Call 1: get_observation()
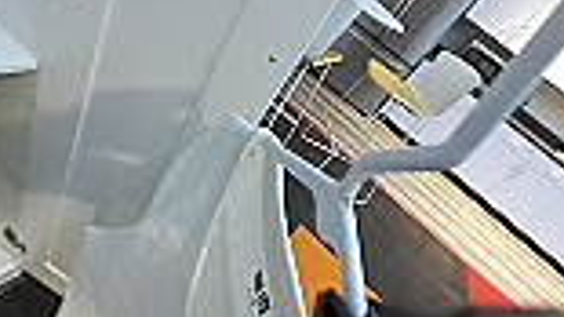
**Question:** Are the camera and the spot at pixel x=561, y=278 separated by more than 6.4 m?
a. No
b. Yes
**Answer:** a.

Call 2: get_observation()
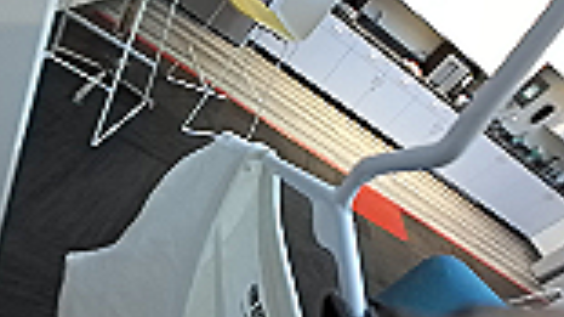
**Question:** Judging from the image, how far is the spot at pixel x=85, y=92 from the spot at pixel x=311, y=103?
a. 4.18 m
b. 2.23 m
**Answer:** b.

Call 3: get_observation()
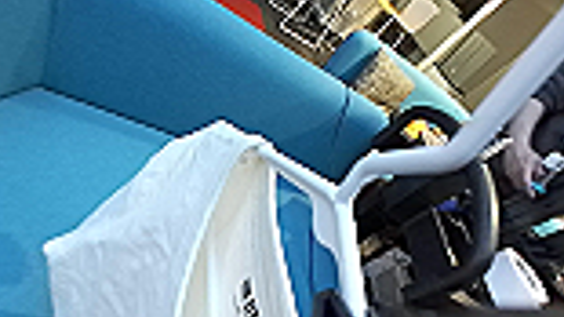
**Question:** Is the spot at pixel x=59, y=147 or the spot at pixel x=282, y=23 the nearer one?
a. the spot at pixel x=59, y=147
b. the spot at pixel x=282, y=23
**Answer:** a.

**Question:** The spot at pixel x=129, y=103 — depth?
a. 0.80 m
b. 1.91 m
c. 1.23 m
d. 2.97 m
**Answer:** a.

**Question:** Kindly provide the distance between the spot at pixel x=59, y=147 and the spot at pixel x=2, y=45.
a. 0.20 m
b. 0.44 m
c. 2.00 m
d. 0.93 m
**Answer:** a.

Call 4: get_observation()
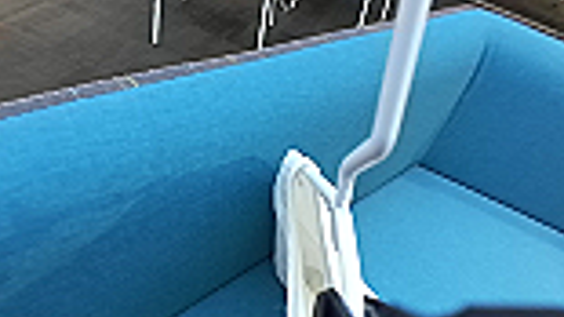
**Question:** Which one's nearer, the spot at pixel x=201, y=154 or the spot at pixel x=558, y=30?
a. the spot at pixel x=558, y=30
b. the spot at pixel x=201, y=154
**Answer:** b.

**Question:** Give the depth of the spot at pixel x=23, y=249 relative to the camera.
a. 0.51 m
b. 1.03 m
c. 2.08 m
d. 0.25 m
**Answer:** d.

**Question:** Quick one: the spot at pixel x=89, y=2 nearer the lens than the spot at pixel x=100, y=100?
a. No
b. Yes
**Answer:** a.

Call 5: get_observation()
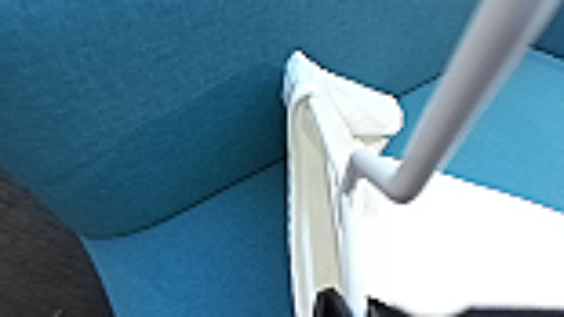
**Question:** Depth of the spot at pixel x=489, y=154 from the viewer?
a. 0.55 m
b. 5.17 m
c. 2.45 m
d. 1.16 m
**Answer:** a.

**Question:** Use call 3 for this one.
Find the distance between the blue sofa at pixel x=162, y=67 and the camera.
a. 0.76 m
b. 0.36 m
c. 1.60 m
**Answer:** a.

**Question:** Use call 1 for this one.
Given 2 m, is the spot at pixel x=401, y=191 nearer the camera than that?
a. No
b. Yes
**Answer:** a.

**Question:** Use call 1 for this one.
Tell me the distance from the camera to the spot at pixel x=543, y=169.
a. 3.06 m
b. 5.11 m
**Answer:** a.

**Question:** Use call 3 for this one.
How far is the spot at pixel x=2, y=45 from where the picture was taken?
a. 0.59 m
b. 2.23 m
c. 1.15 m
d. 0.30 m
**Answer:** a.

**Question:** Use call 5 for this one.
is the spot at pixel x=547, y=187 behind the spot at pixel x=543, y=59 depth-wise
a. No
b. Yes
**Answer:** a.

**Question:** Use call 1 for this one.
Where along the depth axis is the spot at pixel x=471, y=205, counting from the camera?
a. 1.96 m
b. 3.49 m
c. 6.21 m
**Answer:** b.

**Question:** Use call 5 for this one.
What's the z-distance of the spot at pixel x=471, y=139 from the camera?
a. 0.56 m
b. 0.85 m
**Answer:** a.

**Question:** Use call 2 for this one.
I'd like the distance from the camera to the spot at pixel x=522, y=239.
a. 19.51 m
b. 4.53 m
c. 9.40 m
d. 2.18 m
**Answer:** b.

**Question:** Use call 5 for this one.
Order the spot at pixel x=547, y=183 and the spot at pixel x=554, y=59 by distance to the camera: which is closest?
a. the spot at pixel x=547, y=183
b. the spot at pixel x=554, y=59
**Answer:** a.

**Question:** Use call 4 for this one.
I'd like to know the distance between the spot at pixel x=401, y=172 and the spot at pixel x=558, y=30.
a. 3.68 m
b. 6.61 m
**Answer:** a.

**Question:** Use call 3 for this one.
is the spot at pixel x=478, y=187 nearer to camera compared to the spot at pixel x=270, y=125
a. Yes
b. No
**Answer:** a.

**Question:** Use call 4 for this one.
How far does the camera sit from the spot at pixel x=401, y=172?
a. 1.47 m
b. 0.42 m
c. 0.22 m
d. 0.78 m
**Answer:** d.

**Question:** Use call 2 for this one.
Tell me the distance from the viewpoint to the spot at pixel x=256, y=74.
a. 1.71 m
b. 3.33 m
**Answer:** b.

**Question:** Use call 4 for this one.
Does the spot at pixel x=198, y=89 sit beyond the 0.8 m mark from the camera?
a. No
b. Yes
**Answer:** a.

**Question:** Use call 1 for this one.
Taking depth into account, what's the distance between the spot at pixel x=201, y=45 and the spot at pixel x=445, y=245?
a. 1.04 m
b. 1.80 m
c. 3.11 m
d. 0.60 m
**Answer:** c.

